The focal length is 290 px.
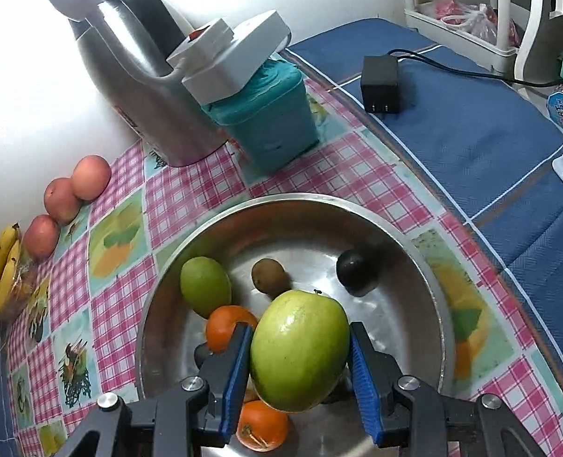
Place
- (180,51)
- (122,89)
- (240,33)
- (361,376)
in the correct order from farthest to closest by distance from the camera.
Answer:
(122,89) → (240,33) → (180,51) → (361,376)

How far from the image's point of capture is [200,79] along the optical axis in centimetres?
19.3

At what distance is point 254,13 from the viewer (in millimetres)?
351

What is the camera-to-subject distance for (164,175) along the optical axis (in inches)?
13.79

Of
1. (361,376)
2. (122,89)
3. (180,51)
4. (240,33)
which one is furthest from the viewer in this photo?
(122,89)

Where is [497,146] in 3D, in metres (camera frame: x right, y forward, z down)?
(0.201, 0.207, -0.085)

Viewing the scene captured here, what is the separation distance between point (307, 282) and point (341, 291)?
0.028m

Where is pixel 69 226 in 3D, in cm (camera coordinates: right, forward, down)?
(-38.1, 41.3, -1.4)

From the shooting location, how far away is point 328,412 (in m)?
0.162

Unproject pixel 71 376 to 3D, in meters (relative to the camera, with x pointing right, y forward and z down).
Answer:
(-0.276, 0.259, 0.180)

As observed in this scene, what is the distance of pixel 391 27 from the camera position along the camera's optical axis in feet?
1.190

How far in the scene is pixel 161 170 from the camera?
0.359 meters

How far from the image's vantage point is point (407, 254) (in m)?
0.164

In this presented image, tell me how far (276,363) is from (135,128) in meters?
0.309

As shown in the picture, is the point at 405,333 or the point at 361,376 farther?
the point at 405,333

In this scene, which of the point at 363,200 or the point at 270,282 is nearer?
the point at 270,282

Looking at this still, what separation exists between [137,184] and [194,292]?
9.33 inches

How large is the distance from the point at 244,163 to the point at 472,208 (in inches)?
8.89

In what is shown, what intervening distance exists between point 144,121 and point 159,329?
0.218 m

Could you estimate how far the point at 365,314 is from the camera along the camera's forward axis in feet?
0.609

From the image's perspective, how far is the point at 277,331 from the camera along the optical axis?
3.70 inches

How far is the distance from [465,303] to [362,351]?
125 millimetres

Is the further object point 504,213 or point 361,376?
point 504,213
